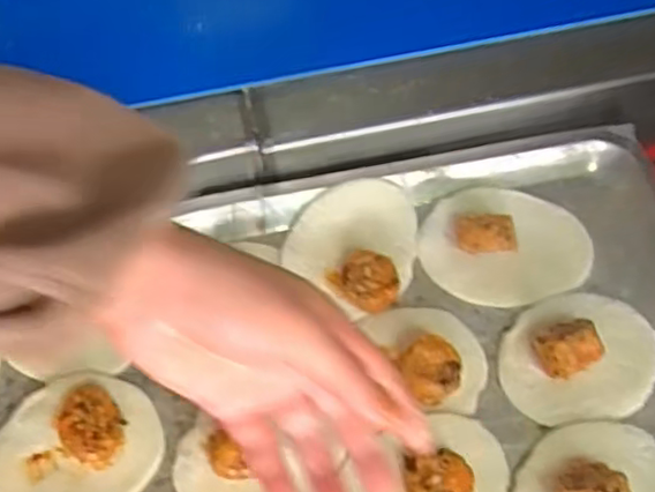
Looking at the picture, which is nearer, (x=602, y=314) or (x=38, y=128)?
(x=38, y=128)

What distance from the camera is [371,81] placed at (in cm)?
53.3

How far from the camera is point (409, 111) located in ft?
1.718

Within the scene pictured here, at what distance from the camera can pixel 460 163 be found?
0.540 metres

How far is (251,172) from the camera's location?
1.715ft

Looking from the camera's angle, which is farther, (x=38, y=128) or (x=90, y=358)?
(x=90, y=358)

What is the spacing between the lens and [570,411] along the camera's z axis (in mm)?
463

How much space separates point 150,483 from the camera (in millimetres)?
447

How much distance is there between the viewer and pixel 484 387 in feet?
1.560

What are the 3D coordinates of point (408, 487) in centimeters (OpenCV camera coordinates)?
(4.8, 14.1, 42.8)

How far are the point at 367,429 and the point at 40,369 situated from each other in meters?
0.246

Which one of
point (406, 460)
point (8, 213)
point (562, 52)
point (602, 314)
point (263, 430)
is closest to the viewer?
point (8, 213)

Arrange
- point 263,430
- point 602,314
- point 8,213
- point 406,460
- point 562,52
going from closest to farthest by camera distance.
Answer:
point 8,213 → point 263,430 → point 406,460 → point 602,314 → point 562,52

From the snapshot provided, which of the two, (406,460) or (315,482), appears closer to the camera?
(315,482)

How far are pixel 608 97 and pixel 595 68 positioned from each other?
0.024 meters

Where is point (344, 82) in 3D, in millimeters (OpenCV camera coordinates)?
(12, -117, 532)

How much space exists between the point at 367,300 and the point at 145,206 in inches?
9.84

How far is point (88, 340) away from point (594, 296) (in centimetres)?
35.5

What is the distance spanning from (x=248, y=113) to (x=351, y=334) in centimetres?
27.1

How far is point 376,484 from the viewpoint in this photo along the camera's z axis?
0.333 m

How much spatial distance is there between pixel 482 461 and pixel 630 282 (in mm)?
166

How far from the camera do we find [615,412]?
0.462m

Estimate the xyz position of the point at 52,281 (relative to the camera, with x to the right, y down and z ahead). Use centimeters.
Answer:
(-9.2, 1.2, 24.3)
